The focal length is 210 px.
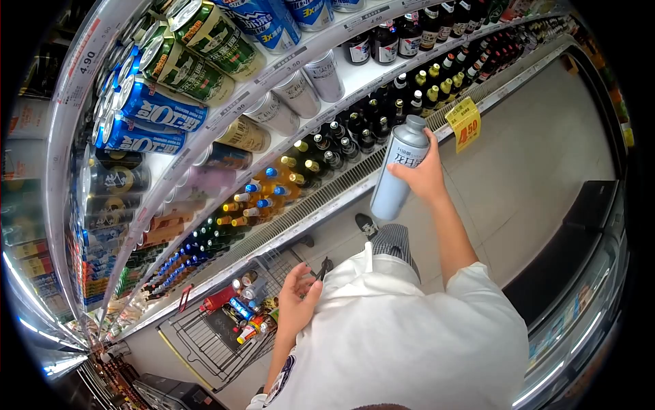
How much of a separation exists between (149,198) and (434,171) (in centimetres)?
59.9

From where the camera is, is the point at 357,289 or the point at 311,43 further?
the point at 357,289

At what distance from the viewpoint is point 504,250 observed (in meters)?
1.107

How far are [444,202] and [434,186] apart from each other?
3.6cm

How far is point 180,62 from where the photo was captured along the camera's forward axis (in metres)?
0.175

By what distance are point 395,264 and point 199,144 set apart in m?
0.506

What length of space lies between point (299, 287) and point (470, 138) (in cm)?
110.0

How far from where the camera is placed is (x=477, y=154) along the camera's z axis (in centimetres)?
113.5

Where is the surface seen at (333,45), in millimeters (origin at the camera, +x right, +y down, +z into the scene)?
(22, -273, 288)

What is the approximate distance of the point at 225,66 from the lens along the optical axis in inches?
9.11

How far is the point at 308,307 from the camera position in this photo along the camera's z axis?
0.371m

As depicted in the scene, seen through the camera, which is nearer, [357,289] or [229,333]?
[357,289]

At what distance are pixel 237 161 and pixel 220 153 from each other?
74 millimetres

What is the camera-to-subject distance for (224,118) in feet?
1.051

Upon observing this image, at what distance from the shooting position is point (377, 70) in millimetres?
518

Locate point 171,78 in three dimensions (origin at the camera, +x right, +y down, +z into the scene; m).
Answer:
(-0.194, -0.162, 0.183)

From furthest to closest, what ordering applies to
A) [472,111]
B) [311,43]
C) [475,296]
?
[472,111] > [311,43] > [475,296]

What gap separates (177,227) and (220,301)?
0.563 meters

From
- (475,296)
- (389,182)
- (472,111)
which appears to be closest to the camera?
(475,296)

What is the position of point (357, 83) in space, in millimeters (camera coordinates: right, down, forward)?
(108, -352, 536)

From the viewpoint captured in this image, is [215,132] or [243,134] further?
[243,134]

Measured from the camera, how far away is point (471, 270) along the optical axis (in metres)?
0.290

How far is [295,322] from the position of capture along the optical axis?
0.355m
